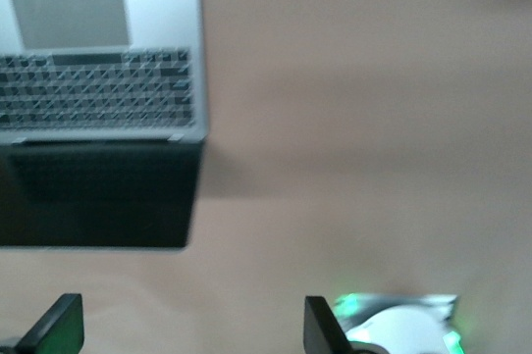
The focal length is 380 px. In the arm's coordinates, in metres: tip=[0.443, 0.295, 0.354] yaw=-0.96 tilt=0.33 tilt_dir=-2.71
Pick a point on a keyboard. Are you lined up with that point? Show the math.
Keyboard: at (127, 90)
Spot straight below the gripper: (226, 95)
Error right in the picture ≈ -0.126 m
Error up in the picture ≈ 0.009 m
Picture right, in the arm's axes = (cos(yaw), sin(yaw)) = (cos(-0.96), sin(-0.96)) = (0.574, -0.819)
Picture up, in the arm's axes = (-sin(yaw), cos(yaw)) = (0.819, 0.574)
Move = error right × picture right + error up × picture up = -0.126 × (0.574, -0.819) + 0.009 × (0.819, 0.574) = (-0.065, 0.108) m
Goal = tip + move = (0.443, 0.295) + (-0.065, 0.108) = (0.378, 0.403) m
Length of the move = √((-0.065)² + 0.108²) = 0.126 m
Lined up (within 0.02 m)? 0.126 ≥ 0.02, so no
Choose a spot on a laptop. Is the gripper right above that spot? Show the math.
Laptop: at (85, 52)
Spot straight below the gripper: (226, 95)
Error right in the picture ≈ -0.171 m
Error up in the picture ≈ 0.056 m
Picture right, in the arm's axes = (cos(yaw), sin(yaw)) = (cos(-0.96), sin(-0.96)) = (0.574, -0.819)
Picture up, in the arm's axes = (-sin(yaw), cos(yaw)) = (0.819, 0.574)
Move = error right × picture right + error up × picture up = -0.171 × (0.574, -0.819) + 0.056 × (0.819, 0.574) = (-0.052, 0.172) m
Goal = tip + move = (0.443, 0.295) + (-0.052, 0.172) = (0.391, 0.467) m
Length of the move = √((-0.052)² + 0.172²) = 0.180 m
Lined up (within 0.02 m)? 0.180 ≥ 0.02, so no
